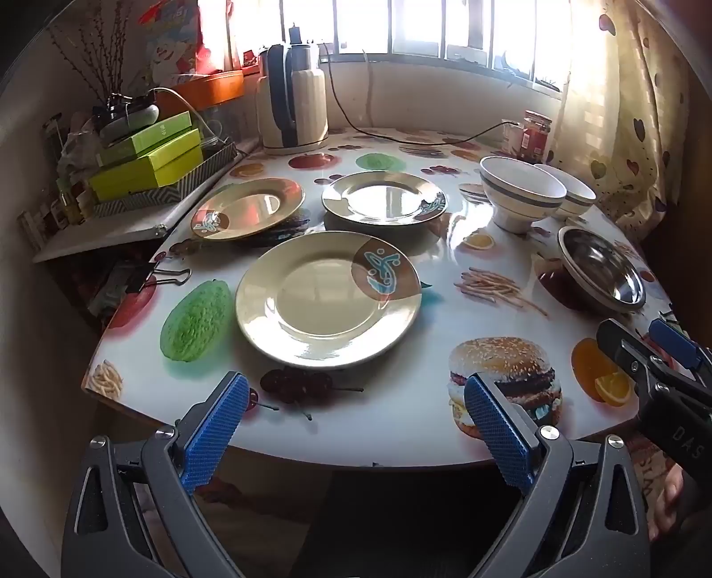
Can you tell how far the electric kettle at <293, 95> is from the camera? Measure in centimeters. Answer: 39.9 cm.
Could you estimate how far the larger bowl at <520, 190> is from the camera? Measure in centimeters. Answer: 22.1 cm.
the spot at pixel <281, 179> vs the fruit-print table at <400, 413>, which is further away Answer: The spot at pixel <281, 179>.
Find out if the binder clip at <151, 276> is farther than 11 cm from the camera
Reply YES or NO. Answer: YES.
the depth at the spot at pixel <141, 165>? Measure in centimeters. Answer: 33.1 cm.
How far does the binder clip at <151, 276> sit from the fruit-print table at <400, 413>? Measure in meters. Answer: 0.300 m.
